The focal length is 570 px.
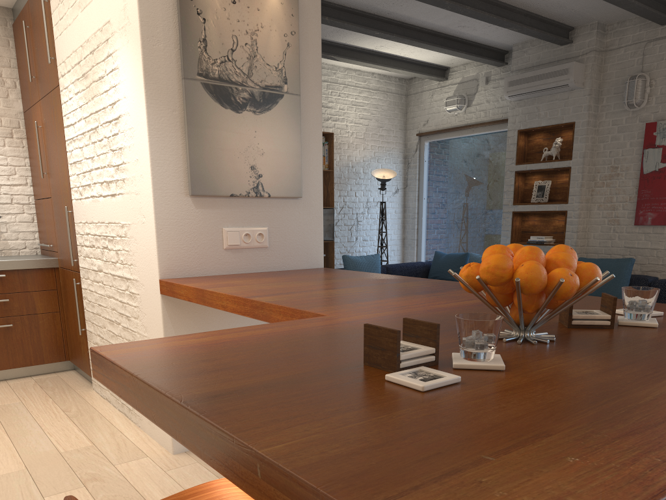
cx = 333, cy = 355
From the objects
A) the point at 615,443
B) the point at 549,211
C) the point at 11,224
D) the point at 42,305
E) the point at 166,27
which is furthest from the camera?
the point at 549,211

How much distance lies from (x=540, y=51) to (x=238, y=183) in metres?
4.71

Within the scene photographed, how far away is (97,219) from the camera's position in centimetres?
341

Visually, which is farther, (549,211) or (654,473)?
(549,211)

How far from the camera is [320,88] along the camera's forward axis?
10.2ft

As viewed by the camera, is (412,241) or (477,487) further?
(412,241)

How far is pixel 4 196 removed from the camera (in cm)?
463

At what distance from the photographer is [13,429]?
11.0 feet

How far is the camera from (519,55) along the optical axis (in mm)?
6177

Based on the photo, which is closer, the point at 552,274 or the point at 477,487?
the point at 477,487

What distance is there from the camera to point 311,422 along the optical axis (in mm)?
806

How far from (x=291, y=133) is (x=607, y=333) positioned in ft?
7.12

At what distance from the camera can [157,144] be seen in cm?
264

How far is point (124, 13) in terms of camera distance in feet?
8.55

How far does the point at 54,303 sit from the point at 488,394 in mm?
4314

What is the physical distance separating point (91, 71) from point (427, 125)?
5382mm

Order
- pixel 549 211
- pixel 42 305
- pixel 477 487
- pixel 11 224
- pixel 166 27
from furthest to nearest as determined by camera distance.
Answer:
1. pixel 549 211
2. pixel 11 224
3. pixel 42 305
4. pixel 166 27
5. pixel 477 487

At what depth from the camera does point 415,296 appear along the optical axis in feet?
6.86

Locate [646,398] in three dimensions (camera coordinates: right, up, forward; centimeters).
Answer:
(50, -7, 90)

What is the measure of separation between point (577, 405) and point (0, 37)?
529cm

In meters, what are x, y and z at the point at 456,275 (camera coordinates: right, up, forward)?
(0.28, 0.18, 1.29)

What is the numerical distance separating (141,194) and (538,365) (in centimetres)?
229

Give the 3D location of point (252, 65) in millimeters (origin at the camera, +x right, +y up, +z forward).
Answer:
(-400, 1444, 2822)
